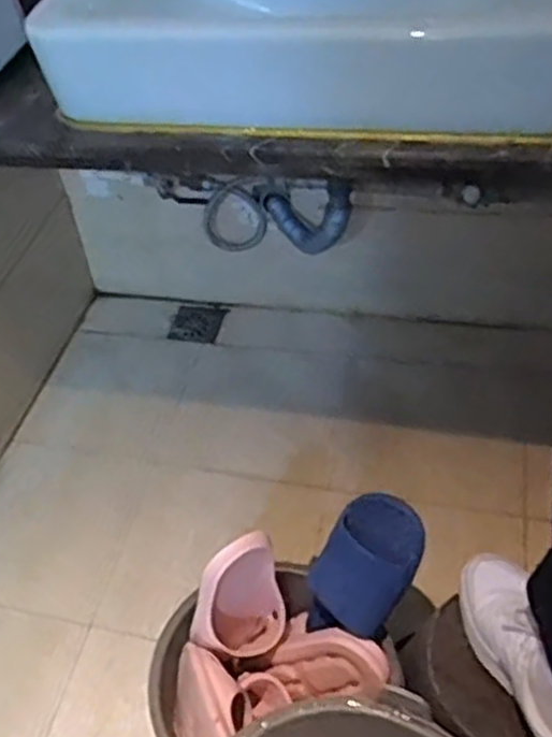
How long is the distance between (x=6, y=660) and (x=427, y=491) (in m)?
0.67

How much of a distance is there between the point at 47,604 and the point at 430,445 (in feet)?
2.12

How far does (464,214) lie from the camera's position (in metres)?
1.26

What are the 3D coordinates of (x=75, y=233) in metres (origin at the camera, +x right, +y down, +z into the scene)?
(-0.400, -0.269, 1.493)

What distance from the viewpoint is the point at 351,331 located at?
4.958ft

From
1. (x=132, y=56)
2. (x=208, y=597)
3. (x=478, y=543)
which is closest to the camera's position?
(x=132, y=56)

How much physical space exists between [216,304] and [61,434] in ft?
1.39

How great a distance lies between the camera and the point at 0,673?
1045 mm

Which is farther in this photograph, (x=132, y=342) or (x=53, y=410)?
(x=132, y=342)

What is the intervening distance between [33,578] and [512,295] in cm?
91.6

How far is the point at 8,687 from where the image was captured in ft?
3.38

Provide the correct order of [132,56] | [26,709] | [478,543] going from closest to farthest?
1. [132,56]
2. [26,709]
3. [478,543]

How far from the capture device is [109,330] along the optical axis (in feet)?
5.10

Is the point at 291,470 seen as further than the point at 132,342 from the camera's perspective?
No

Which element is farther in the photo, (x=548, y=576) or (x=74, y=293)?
(x=74, y=293)

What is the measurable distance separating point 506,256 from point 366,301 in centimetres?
27.8

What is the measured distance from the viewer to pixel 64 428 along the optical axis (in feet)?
4.33

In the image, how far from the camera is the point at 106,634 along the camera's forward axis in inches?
42.30

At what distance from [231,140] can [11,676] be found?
790 mm

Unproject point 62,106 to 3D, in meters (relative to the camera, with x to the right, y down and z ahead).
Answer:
(-0.221, -0.271, 0.770)

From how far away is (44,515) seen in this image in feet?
3.98

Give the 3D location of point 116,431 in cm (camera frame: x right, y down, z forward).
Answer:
(-27.4, 10.8, 129.8)

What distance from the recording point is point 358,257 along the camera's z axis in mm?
1405
